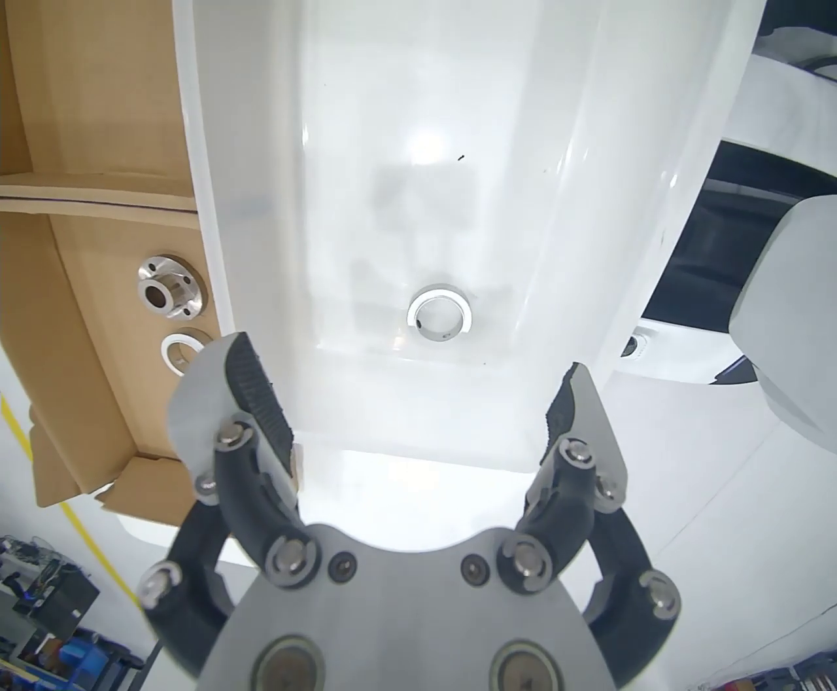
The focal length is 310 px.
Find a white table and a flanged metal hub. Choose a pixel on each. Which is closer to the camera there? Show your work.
White table: pixel (401, 500), depth: about 37.6 cm
Flanged metal hub: pixel (167, 284), depth: about 23.7 cm
Comparison: 23.7 < 37.6
Answer: flanged metal hub
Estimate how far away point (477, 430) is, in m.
0.224
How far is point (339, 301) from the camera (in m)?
0.252
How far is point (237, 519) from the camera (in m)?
0.067
